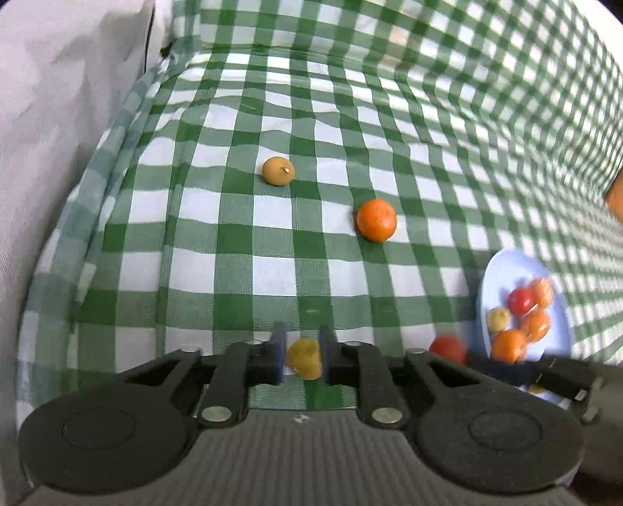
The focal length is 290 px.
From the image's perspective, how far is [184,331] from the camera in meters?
0.177

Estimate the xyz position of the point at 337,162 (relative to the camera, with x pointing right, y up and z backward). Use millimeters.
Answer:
(35, 102, -288)

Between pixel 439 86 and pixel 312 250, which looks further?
pixel 439 86

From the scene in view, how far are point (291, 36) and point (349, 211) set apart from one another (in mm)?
314

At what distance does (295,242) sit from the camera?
23.5 centimetres

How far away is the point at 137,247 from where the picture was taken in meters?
0.192

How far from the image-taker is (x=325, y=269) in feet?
0.757

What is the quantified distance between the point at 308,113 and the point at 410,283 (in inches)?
8.90

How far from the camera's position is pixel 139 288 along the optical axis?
179mm

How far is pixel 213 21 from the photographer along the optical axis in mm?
301

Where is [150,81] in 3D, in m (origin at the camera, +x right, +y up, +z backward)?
(-0.180, 0.209, -0.258)

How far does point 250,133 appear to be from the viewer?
0.894ft

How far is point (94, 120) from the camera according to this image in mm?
179

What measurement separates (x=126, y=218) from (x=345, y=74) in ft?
1.238

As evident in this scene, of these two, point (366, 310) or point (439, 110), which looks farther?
point (439, 110)

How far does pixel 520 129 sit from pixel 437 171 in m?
0.412

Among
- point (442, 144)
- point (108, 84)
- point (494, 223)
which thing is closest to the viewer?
point (108, 84)

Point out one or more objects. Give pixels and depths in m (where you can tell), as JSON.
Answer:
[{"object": "small bumpy yellow fruit", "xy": [305, 357]}, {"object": "dull tan round fruit", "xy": [277, 171], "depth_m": 0.240}]
